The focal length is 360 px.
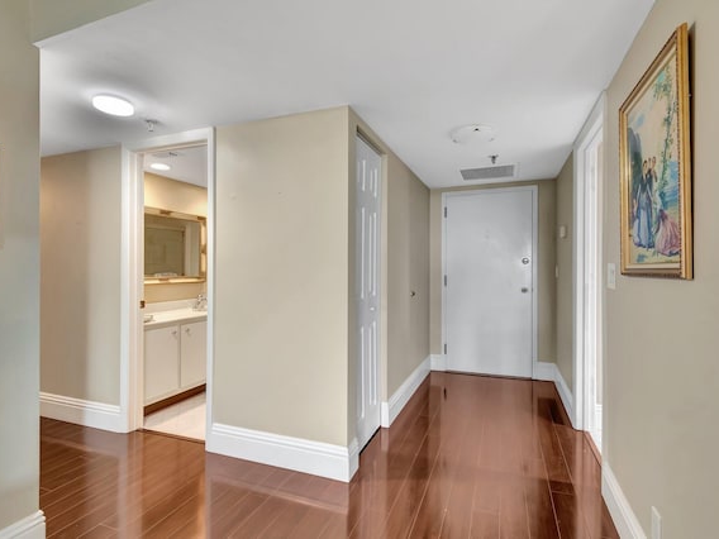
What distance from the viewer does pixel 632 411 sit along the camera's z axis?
1552mm

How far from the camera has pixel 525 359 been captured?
13.1 ft

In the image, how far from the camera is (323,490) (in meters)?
2.03

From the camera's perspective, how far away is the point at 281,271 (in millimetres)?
2279

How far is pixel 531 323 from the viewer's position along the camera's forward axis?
13.0 ft

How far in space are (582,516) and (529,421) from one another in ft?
3.72

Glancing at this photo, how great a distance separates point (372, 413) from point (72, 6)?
275 centimetres

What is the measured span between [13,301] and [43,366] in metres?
1.99

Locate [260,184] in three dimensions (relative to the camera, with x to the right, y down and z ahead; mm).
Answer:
(-637, -551, 2342)

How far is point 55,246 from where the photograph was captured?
3.04m

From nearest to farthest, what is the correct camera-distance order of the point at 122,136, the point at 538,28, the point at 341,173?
the point at 538,28 → the point at 341,173 → the point at 122,136

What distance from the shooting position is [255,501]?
195 cm

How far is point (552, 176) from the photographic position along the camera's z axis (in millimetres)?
3771

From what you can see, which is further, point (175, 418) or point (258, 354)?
point (175, 418)

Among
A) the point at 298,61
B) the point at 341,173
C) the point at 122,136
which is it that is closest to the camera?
the point at 298,61

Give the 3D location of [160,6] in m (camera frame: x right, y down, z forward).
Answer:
(-0.73, -0.97, 1.35)

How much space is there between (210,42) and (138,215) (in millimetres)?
1774

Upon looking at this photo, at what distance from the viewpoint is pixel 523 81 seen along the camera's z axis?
5.95ft

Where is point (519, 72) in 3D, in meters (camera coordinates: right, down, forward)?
(0.78, -0.96, 1.73)

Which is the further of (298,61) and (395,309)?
(395,309)

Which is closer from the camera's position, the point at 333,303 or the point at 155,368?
the point at 333,303

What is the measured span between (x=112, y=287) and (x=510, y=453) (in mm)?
3156

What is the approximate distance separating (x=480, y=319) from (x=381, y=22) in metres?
3.44
